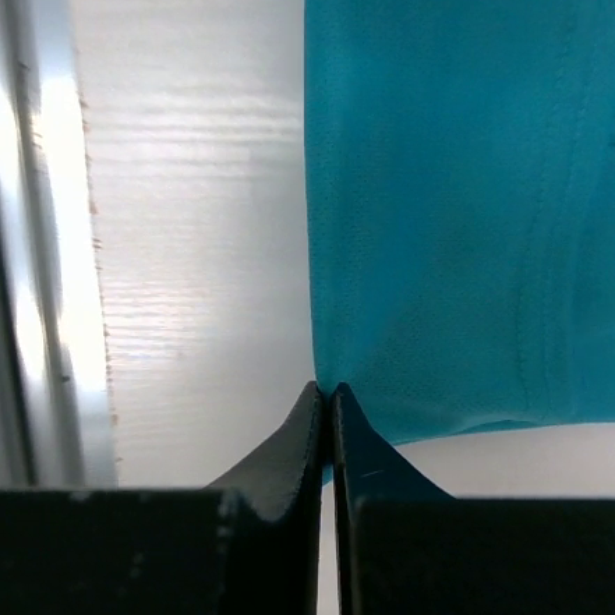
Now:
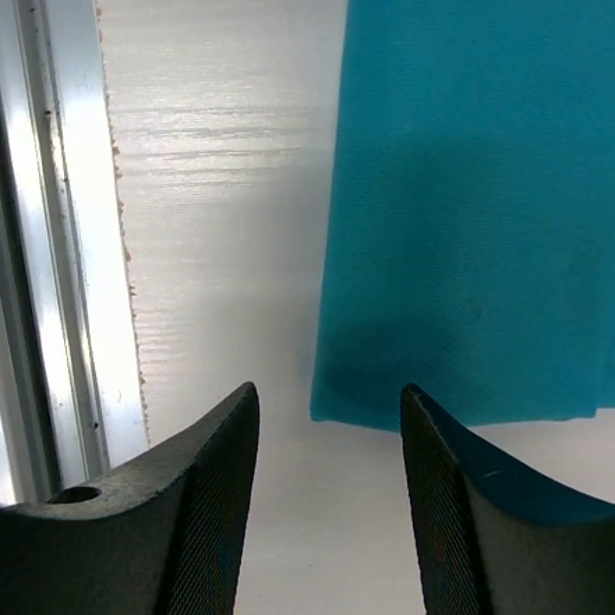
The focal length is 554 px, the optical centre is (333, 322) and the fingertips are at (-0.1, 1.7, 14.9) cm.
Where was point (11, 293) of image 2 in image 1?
out of view
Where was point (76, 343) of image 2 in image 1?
[52, 331]
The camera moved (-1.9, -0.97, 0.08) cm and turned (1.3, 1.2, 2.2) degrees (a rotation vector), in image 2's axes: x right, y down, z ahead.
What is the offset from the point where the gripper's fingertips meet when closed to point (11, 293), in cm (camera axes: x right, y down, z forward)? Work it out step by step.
Match in image 1: out of view, so can't triangulate
Depth ≈ 17.6 cm
Right of the camera = (x − centre x) × depth / focal length = (11 − 333) × 17.6 / 554 = -10.2 cm
Down from the camera = (y − centre y) × depth / focal length = (293 − 322) × 17.6 / 554 = -0.9 cm
Offset = (right, down, depth) − fingertips = (-10.2, -0.9, 17.6) − (-0.1, 1.7, 14.9) = (-10.1, -2.6, 2.7) cm
If I closed now, would that point be between the fingertips? no
